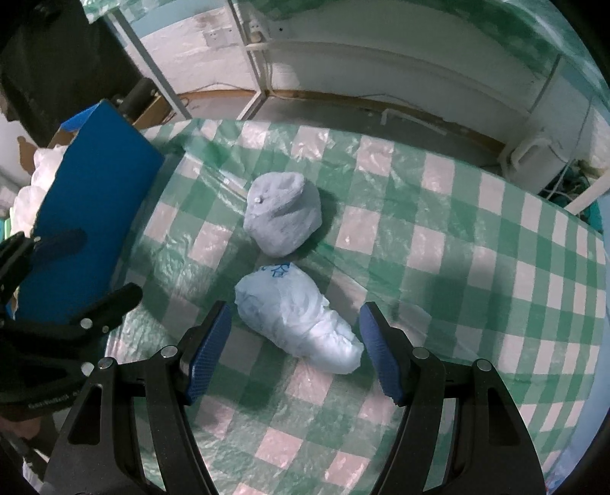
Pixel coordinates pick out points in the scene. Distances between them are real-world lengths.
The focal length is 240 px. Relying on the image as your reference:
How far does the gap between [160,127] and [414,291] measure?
347 millimetres

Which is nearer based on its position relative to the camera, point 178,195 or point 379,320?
point 379,320

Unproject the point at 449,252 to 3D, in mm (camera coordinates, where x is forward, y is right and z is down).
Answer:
(162, 125, 5)

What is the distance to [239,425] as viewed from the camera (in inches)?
5.74

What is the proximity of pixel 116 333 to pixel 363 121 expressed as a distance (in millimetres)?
788

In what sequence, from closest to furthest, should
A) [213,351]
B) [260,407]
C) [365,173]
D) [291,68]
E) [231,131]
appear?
[213,351] < [260,407] < [365,173] < [231,131] < [291,68]

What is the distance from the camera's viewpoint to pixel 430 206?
170 millimetres

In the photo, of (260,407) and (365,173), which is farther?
(365,173)

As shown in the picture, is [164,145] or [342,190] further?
[164,145]

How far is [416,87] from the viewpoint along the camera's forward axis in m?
0.506

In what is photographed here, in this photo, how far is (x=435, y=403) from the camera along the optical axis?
0.049 meters

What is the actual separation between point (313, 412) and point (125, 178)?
266 millimetres

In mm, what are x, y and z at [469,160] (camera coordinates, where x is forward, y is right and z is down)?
(554, 545, -269)

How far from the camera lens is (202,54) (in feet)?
2.006

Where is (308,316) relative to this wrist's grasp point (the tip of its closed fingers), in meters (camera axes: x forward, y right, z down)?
(0.002, 0.006, 0.004)

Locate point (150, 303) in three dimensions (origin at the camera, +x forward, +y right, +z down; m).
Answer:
(0.176, -0.129, 0.050)

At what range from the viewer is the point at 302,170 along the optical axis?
0.195m

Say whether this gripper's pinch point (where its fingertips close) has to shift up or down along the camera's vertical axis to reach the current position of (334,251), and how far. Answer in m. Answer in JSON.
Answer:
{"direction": "up", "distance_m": 0.033}

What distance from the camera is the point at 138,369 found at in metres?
0.065

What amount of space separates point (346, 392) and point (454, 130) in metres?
0.815

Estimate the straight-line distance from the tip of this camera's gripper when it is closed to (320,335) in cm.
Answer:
2.0

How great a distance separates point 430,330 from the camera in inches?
5.97

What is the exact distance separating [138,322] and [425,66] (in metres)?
0.784

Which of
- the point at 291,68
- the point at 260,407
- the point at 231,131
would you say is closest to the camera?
the point at 260,407

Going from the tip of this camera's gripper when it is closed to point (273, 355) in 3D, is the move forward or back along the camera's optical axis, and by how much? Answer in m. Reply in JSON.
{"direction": "forward", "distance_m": 0.034}

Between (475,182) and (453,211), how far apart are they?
0.039m

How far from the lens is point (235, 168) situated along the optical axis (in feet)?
0.668
